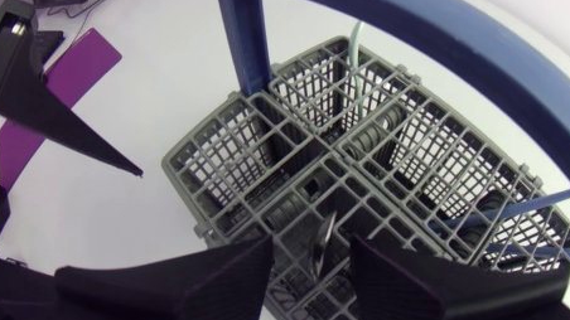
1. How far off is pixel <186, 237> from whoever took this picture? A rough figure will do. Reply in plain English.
Its depth is about 0.26 metres.
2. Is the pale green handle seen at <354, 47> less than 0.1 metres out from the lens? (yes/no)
no
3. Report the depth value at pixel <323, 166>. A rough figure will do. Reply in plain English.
Around 0.17 metres.
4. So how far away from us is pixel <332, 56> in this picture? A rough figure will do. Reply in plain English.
That's 0.18 metres.
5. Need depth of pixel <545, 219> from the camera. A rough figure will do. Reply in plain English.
About 0.12 metres.
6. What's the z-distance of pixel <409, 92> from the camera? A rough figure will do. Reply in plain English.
About 0.16 metres.
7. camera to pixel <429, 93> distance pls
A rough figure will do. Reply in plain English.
The depth is 0.15 metres.
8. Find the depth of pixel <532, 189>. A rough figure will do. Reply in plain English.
0.12 metres from the camera.
